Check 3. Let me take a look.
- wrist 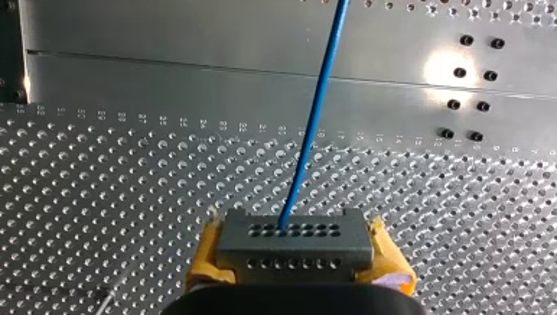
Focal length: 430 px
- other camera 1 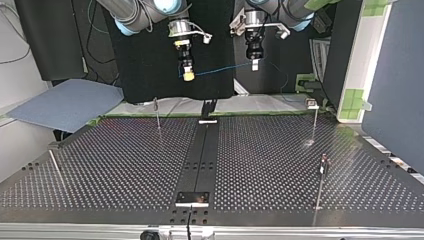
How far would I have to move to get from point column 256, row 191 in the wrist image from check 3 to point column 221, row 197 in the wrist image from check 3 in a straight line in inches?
1.5
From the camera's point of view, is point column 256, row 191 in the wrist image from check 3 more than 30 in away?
no
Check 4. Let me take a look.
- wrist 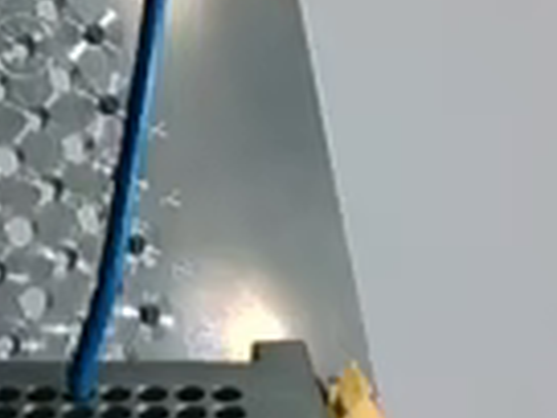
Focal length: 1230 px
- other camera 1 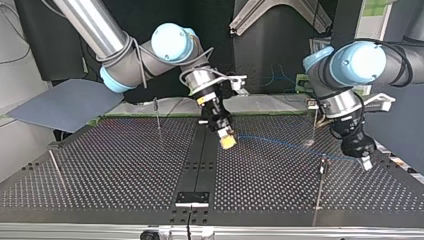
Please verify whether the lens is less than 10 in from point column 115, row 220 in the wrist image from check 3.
no
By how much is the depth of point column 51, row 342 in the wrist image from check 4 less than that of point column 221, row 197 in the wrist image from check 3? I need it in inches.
5.2
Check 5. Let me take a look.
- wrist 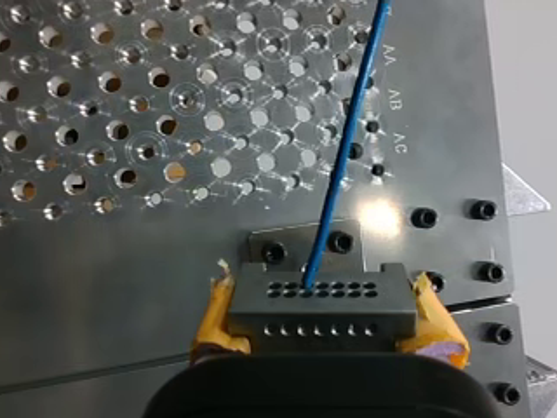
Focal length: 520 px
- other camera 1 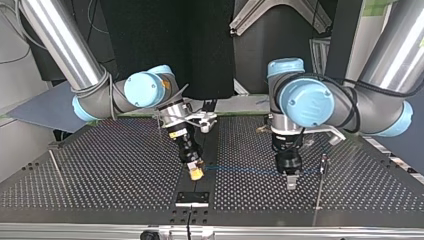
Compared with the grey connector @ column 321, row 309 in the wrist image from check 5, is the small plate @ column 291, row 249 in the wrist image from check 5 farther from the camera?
yes
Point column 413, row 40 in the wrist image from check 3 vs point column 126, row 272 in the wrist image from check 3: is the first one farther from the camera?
no
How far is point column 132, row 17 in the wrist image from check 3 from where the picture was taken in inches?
16.3
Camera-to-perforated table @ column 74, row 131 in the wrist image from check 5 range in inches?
8.9
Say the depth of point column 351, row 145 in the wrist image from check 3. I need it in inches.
17.5
